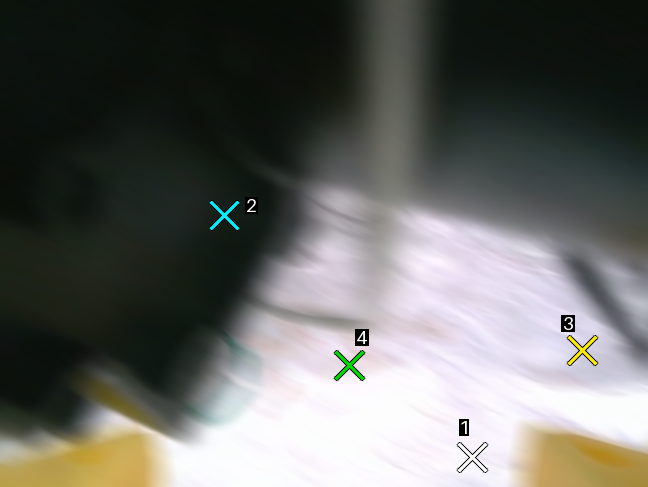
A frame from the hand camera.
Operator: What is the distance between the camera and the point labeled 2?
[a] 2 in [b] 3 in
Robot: [a] 2 in
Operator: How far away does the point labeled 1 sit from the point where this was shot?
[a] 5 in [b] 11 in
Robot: [b] 11 in
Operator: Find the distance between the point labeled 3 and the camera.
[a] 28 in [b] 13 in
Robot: [b] 13 in
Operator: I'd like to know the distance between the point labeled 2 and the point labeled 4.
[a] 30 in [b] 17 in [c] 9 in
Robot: [c] 9 in
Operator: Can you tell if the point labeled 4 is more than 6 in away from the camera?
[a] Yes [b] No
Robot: [a] Yes
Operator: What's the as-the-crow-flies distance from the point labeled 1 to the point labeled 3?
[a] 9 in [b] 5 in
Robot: [b] 5 in
